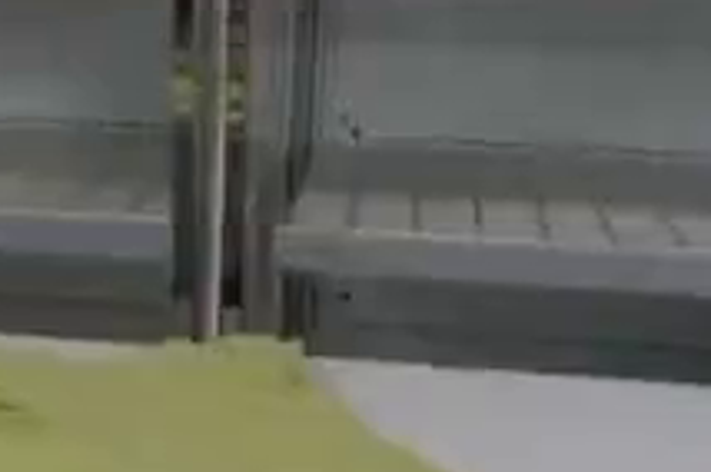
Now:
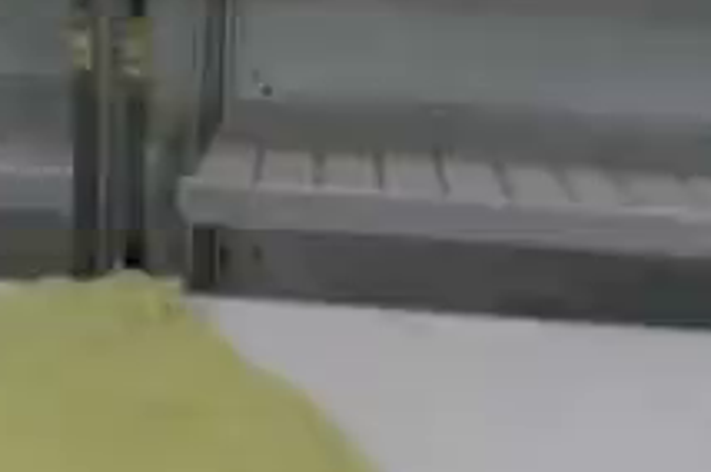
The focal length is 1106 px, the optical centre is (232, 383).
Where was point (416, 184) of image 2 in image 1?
[518, 229]
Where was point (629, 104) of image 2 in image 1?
out of view
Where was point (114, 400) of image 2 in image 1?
out of view
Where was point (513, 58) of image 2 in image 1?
[612, 97]
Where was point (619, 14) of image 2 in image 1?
out of view
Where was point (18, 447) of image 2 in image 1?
out of view
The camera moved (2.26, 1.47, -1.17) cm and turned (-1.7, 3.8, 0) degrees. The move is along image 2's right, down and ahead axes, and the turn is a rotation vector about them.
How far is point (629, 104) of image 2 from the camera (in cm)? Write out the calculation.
Match in image 1: out of view, so can't triangulate
Estimated depth ≈ 128.2 cm
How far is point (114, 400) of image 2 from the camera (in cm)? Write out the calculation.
Match in image 1: out of view, so can't triangulate
Estimated depth ≈ 43.1 cm
